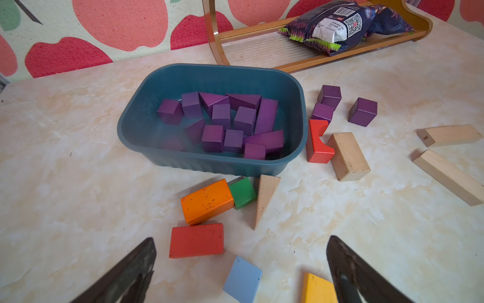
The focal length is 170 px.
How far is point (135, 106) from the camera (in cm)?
24.6
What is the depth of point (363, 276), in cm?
6.7
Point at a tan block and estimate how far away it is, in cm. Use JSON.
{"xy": [348, 156], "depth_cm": 22.7}
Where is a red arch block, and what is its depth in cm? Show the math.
Position in the image: (318, 141)
Opposite edges: (319, 163), (322, 120)
Apparent size = sqrt((322 - 319)^2 + (163 - 120)^2) = 43 px
True size ≈ 6.3 cm
Distance = focal length * true size / apparent size = 170 * 6.3 / 43 = 24.9 cm
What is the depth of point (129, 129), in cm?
23.1
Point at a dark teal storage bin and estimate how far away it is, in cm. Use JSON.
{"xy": [131, 125], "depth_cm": 23.5}
